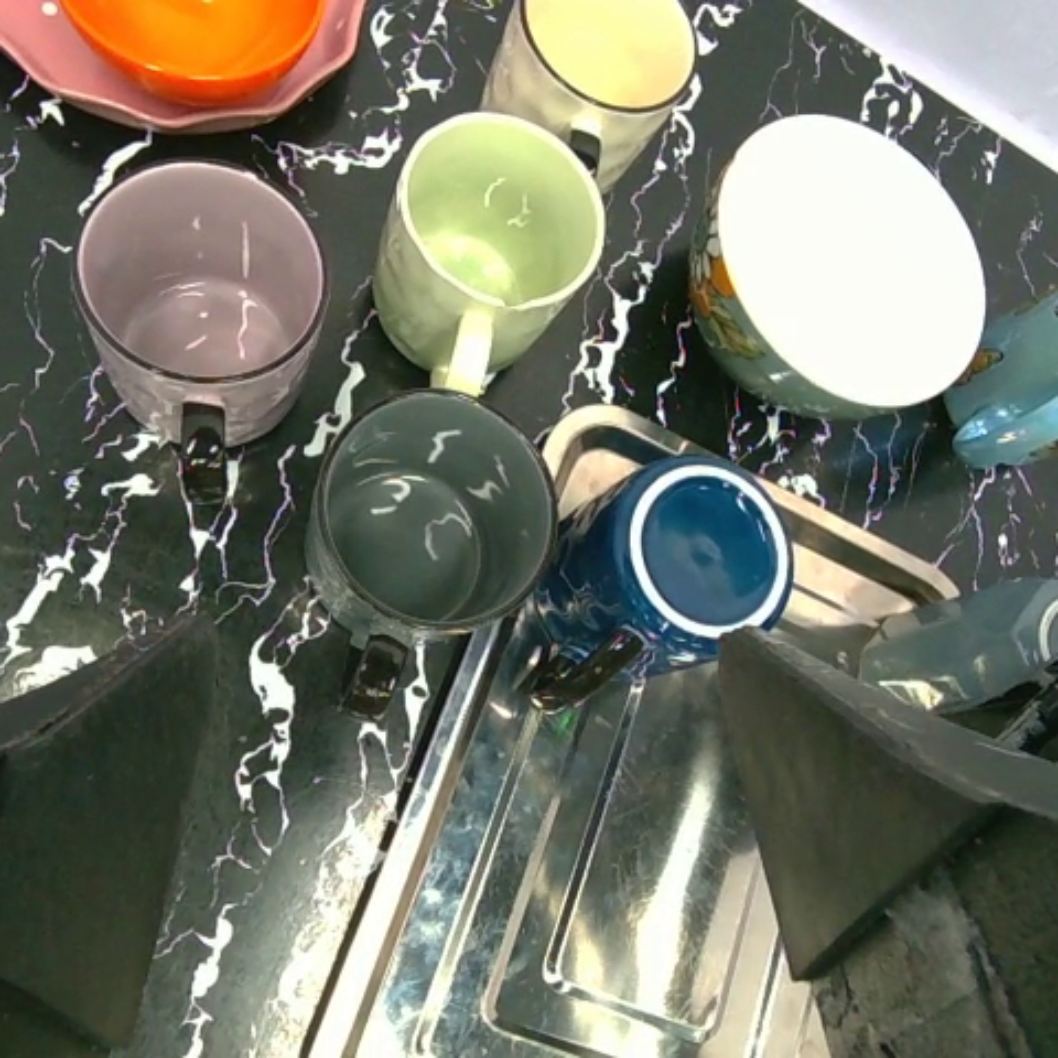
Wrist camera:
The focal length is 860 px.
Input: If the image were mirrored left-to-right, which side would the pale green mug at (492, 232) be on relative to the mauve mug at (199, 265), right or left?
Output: left
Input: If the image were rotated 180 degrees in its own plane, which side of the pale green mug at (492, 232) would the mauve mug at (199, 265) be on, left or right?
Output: right
